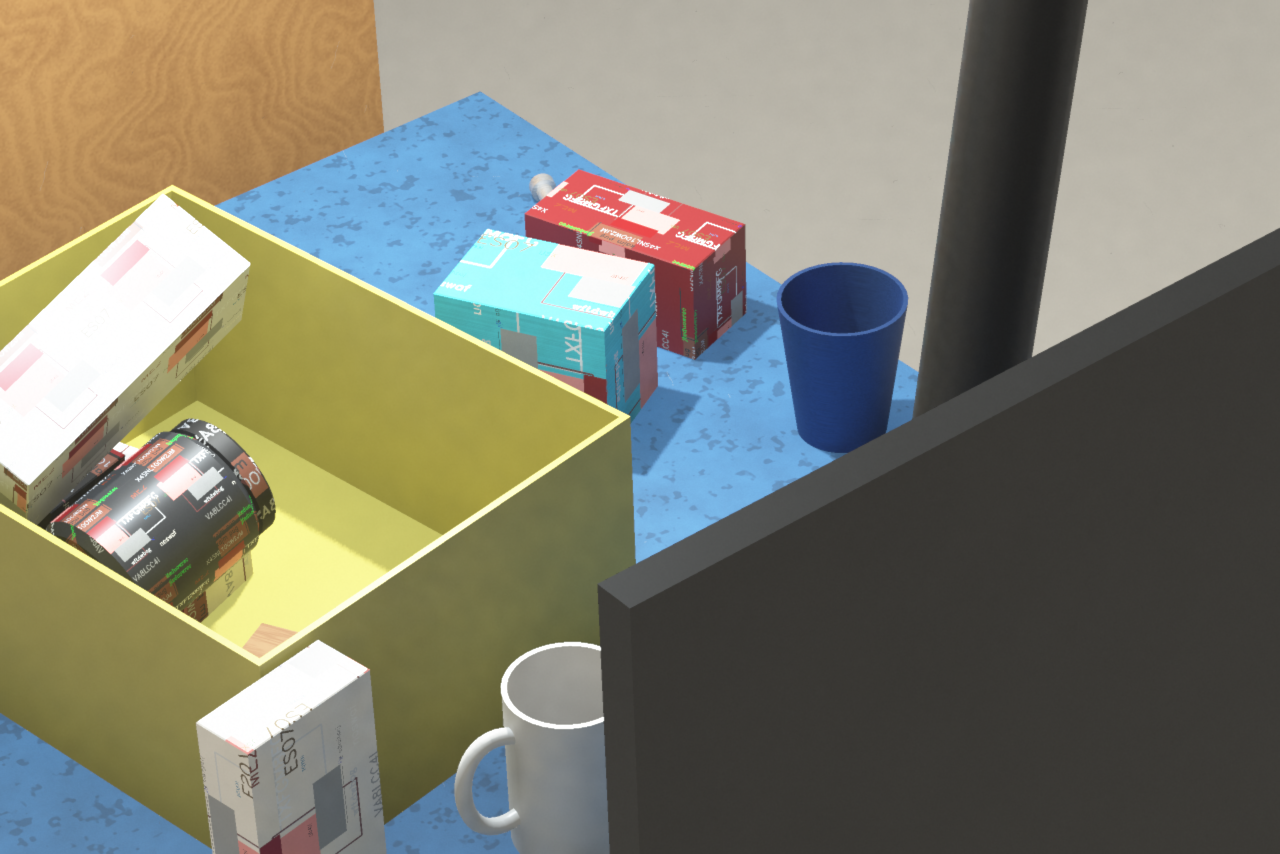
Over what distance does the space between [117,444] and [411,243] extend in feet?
1.250

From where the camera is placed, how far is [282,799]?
2039 millimetres

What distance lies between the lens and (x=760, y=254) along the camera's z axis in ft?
14.409

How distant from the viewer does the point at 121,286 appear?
224.7 cm

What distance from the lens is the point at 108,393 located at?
2.217 meters

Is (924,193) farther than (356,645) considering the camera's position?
Yes

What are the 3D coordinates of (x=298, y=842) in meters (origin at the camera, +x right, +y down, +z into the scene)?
(-0.186, 0.227, 2.065)

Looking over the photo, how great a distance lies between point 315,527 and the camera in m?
2.424

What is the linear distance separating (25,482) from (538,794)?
0.350 metres

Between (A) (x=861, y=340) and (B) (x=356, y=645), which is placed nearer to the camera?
(B) (x=356, y=645)

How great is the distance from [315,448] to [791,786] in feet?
3.130

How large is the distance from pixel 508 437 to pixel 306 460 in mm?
219

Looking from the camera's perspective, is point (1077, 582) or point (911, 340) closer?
point (1077, 582)

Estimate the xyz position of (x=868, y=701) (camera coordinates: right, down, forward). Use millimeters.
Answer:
(95, 114, 1573)

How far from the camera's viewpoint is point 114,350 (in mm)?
2229

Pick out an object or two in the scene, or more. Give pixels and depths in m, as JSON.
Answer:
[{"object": "jar", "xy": [173, 513], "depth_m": 2.209}, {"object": "cup", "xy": [842, 351], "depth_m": 2.416}]

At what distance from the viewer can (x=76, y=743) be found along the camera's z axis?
2.239 metres

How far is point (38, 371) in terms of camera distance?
7.268ft
